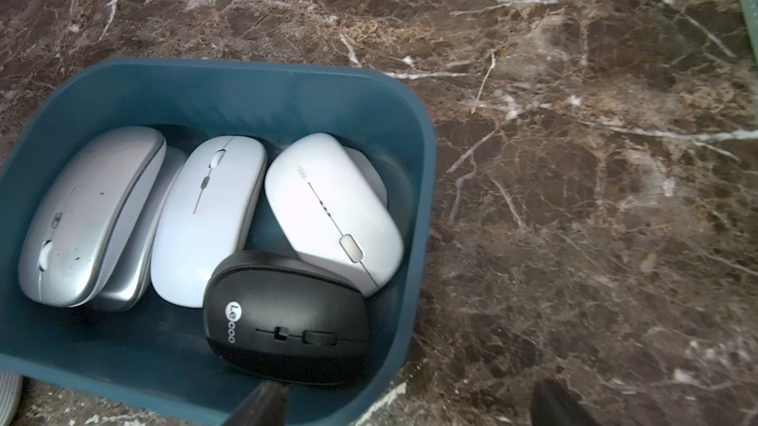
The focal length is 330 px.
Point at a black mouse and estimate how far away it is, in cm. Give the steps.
Position in the image: (289, 322)
Edges: (204, 299), (368, 341)
Apparent size = √((368 - 204)² + (341 - 299)²) = 169 px
Physical size ≈ 8.8 cm
Depth = focal length · physical size / apparent size = 330 · 8.8 / 169 = 17.2 cm
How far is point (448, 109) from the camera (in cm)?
23.8
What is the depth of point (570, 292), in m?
0.189
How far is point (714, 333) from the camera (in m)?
0.174
